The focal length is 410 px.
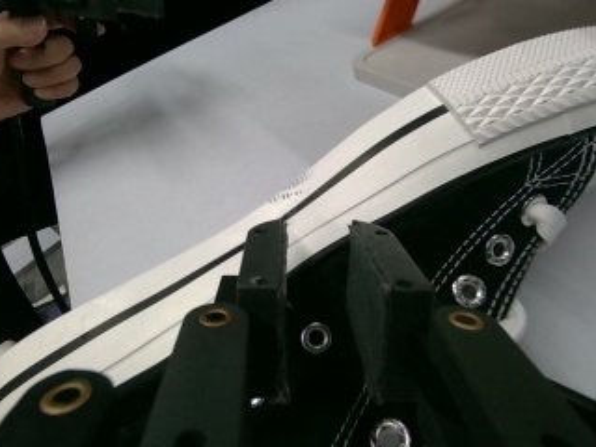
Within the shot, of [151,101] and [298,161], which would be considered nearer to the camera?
[298,161]

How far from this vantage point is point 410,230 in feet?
0.34

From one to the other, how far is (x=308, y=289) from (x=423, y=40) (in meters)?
0.30

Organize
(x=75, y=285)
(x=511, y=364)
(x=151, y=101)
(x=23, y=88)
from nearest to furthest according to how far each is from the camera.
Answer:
(x=511, y=364) < (x=75, y=285) < (x=23, y=88) < (x=151, y=101)

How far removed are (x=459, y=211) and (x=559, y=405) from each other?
60 mm

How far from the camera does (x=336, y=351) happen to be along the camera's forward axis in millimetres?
101

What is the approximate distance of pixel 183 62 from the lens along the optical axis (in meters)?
0.50

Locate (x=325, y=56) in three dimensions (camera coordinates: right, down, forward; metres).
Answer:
(0.025, -0.157, 0.383)

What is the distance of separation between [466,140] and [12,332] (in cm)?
58.3

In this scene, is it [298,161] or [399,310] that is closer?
[399,310]

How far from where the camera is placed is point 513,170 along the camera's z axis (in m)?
0.10

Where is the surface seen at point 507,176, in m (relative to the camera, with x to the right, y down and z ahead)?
(0.051, -0.012, 0.102)

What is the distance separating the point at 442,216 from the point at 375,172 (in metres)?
0.02

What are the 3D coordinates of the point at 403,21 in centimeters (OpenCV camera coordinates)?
(8.7, -16.7, 33.8)

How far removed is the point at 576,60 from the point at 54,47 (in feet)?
1.17

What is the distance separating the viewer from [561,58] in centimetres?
10.2

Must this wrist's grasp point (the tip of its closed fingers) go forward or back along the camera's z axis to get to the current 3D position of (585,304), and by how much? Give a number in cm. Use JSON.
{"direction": "forward", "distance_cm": 4.2}

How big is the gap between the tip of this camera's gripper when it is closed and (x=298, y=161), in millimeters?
169

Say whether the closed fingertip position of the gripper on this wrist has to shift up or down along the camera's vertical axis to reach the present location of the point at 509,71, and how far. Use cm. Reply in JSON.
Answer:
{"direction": "up", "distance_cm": 4.7}

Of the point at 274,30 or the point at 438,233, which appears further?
the point at 274,30

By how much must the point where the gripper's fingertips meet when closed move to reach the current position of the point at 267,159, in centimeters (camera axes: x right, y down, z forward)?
(-2.5, -5.4, 17.4)

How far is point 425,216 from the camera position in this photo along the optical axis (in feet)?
0.33

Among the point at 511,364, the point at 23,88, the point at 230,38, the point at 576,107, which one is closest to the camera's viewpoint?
the point at 511,364

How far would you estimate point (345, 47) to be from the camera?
0.39 meters

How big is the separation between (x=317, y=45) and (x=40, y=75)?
0.837 ft

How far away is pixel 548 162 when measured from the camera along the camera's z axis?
10.1 centimetres

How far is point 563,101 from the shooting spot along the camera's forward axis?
0.10 metres
